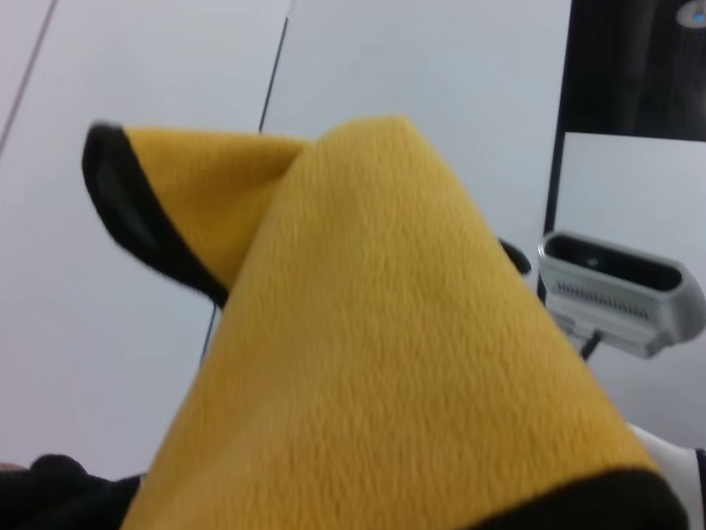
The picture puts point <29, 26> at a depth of 52.0cm.
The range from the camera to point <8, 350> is 54.7cm.
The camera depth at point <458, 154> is 88.2cm.
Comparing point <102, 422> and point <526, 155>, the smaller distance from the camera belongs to point <102, 422>.
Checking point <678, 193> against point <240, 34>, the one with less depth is point <240, 34>.
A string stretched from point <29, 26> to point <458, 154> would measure 51.4cm.
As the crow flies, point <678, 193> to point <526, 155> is 69.5cm.
